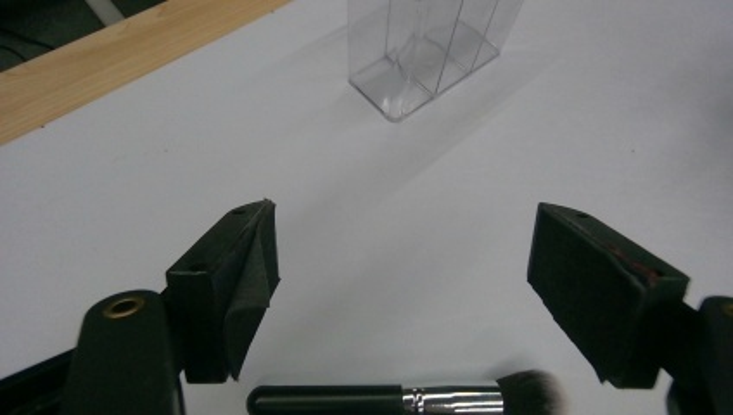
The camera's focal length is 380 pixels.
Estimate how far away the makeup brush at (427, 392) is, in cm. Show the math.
Real size ≈ 16.2 cm
Opposite edges: (253, 392), (559, 392)
Size in the image = 559 - 253 = 306 px
Depth = focal length × real size / size in the image = 380 × 16.2 / 306 = 20.1 cm
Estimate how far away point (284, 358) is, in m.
0.211
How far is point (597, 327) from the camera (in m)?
0.075
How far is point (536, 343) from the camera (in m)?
0.221
